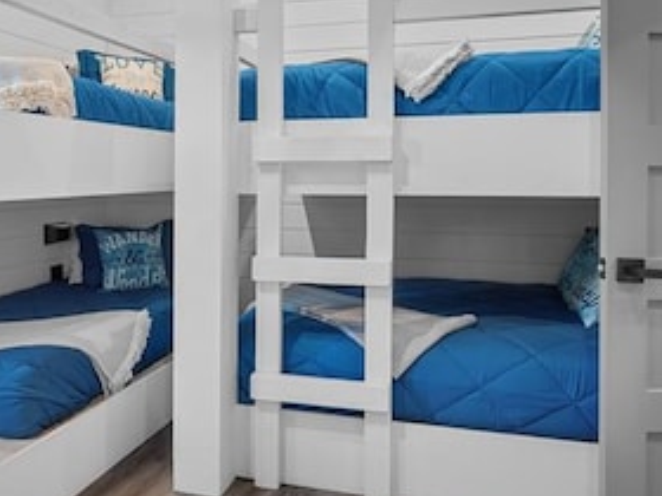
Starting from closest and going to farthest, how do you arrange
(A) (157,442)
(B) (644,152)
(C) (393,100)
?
(B) (644,152), (C) (393,100), (A) (157,442)

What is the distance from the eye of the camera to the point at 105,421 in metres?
2.47

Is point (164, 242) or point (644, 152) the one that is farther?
point (164, 242)

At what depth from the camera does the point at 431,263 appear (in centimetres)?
375

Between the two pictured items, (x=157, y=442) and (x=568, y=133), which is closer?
(x=568, y=133)

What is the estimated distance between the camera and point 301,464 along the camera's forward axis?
98.0 inches

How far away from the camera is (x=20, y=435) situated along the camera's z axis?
6.82 feet

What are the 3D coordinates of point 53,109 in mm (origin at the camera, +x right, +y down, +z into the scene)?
(-841, -418, 2142)

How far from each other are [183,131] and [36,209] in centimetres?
146

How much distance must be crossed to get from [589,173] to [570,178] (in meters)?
0.05

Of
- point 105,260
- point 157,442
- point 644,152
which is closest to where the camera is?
point 644,152

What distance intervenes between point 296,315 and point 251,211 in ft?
4.55

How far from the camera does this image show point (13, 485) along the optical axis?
1979 mm

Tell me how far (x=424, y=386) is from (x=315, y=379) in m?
0.34

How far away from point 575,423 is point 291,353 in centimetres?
88

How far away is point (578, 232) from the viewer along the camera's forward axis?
141 inches

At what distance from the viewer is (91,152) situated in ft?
7.52

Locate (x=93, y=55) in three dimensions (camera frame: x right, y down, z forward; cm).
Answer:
(-106, -86, 317)

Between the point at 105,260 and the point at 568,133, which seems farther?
the point at 105,260

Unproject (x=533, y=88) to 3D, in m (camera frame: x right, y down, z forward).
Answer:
(0.59, -0.48, 2.24)

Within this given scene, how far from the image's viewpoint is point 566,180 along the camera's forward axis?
219 centimetres

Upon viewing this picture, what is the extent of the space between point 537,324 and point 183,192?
4.20 ft

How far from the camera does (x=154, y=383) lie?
2867 millimetres
